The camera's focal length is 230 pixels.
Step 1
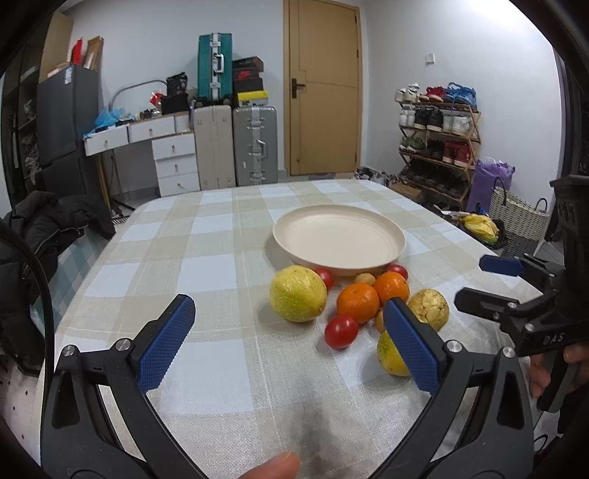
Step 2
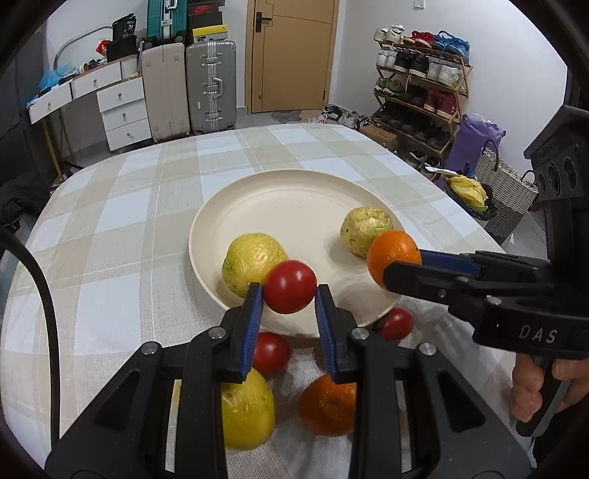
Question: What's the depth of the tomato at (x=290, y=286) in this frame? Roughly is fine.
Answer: About 112 mm from the camera.

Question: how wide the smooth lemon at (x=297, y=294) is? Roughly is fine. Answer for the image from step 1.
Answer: Around 51 mm across.

